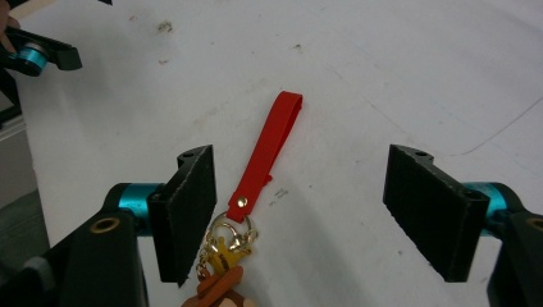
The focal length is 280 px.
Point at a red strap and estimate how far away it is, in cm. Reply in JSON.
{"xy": [287, 105], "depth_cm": 21.3}
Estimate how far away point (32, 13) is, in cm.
37.0
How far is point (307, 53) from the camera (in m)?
0.26
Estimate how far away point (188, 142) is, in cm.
22.8
